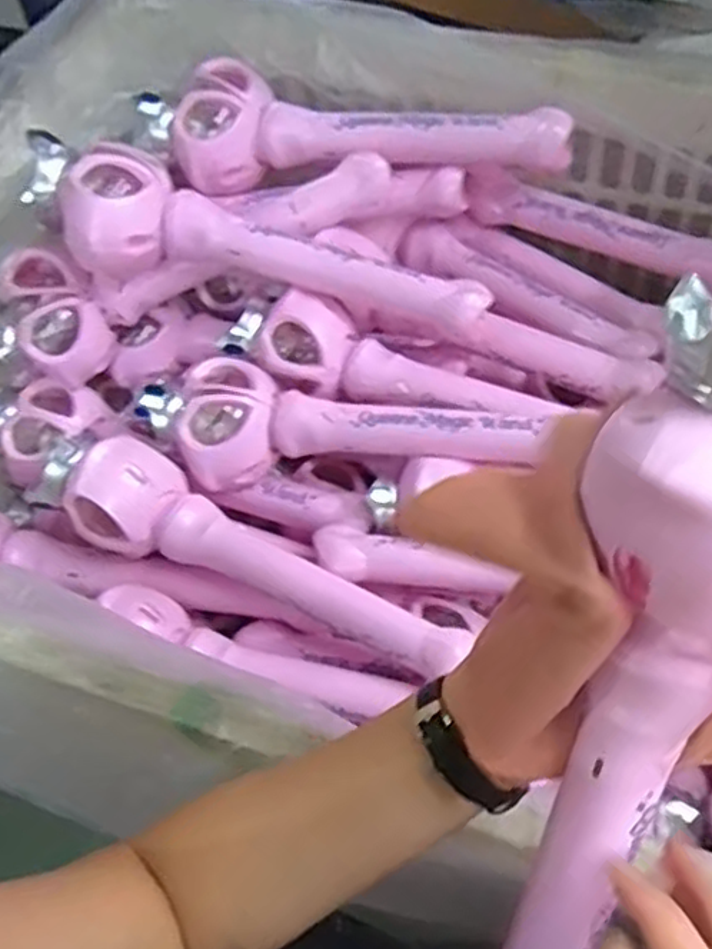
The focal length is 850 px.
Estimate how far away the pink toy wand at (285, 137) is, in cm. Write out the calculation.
Endpoints: (171, 126), (573, 126)
Real span ~ 34.8 cm
Apparent span = 573 - 171 = 402 px
Distance = focal length * real span / apparent span = 850 * 34.8 / 402 = 73.6 cm
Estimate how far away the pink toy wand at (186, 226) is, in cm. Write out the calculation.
Endpoints: (62, 176), (469, 336)
Real span ~ 35.6 cm
Apparent span = sqrt((469 - 62)**2 + (336 - 176)**2) = 437 px
Distance = focal length * real span / apparent span = 850 * 35.6 / 437 = 69.2 cm
